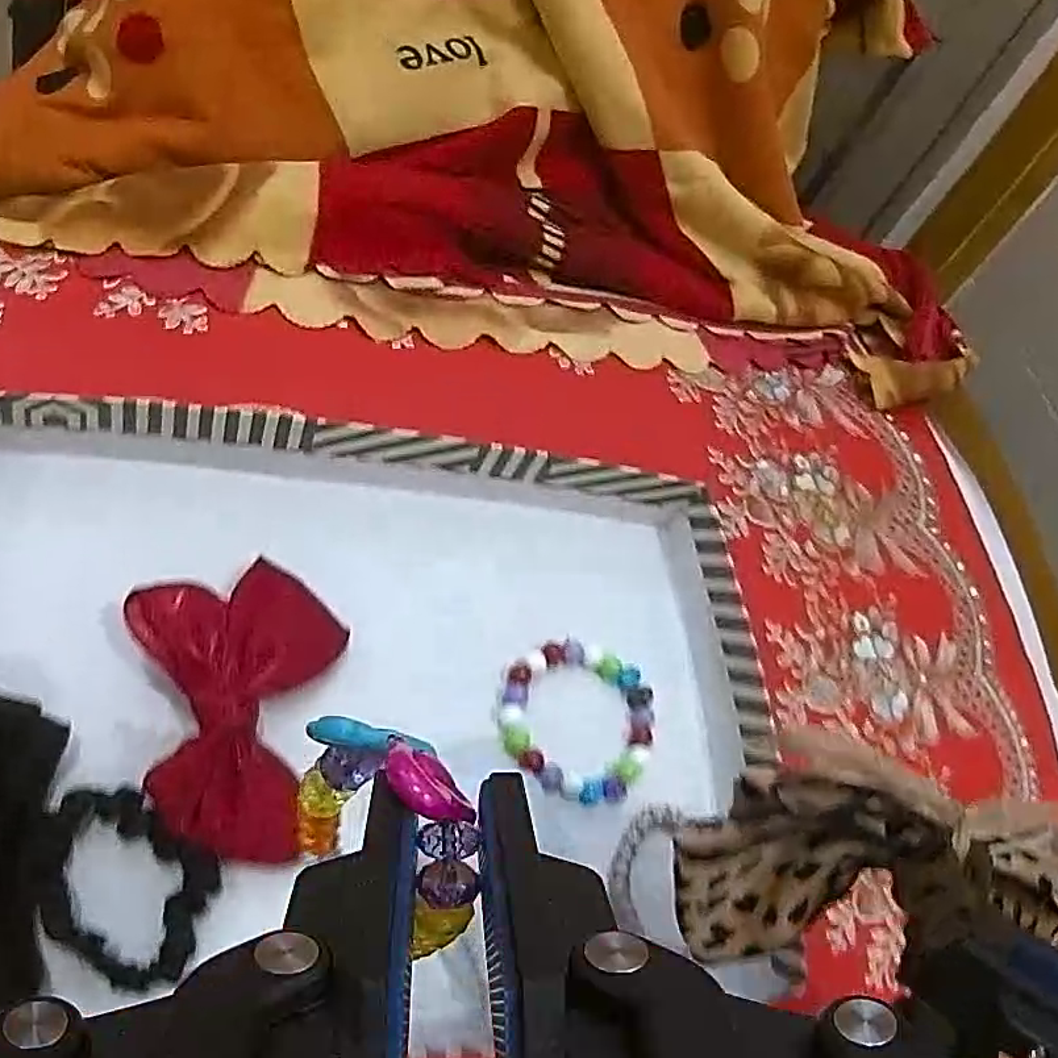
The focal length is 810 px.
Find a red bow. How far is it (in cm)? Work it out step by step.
Pixel: (257, 645)
Opposite edges: (232, 593), (263, 861)
Span in pixels = sqrt((263 - 232)**2 + (861 - 593)**2) = 270 px
Real span ~ 9.3 cm
Distance from the camera = focal length * real span / span in pixels = 810 * 9.3 / 270 = 27.9 cm
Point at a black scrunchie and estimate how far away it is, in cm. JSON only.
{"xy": [45, 859], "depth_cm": 22.7}
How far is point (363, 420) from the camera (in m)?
0.364
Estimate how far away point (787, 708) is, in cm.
36.5
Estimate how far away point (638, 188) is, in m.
0.457
